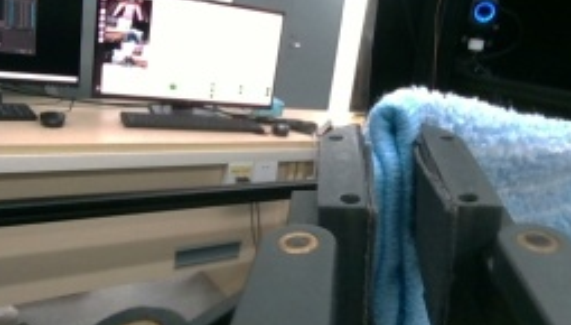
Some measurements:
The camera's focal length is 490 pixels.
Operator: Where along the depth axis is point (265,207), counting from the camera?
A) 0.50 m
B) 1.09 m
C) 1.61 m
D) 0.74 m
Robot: C
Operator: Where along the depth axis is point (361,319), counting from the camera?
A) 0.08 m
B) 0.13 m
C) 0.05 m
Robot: A
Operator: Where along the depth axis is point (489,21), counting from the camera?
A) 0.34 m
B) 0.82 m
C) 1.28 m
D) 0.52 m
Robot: C
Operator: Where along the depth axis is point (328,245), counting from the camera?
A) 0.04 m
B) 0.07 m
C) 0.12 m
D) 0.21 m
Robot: B
